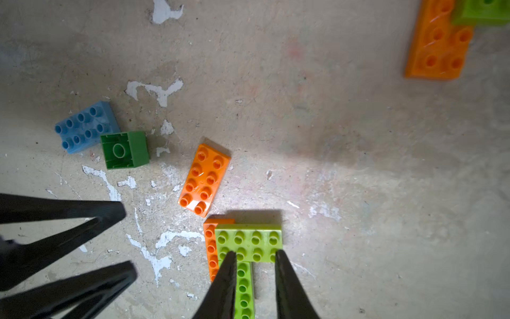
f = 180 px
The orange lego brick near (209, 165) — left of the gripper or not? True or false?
True.

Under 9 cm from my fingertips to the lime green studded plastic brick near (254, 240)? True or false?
True.

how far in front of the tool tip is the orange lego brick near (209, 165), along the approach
I'd say 8.7 cm.

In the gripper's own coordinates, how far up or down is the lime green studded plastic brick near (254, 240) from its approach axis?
You'd move 4.9 cm down.

